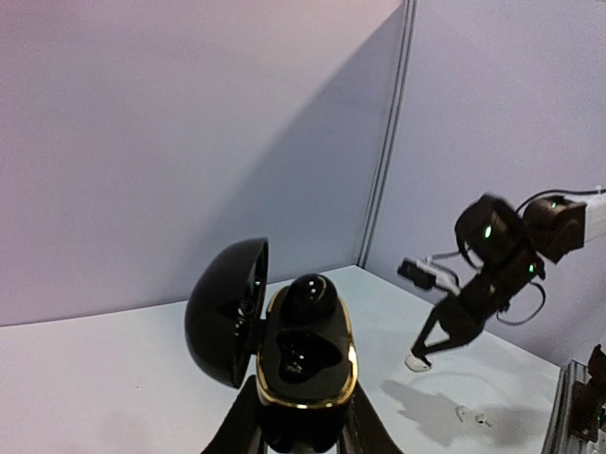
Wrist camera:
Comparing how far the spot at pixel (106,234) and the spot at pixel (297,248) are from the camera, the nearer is the spot at pixel (106,234).
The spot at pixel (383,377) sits 51.0 cm from the camera.
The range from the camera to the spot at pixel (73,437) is 26.3 cm.
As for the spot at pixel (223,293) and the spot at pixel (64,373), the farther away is the spot at pixel (64,373).
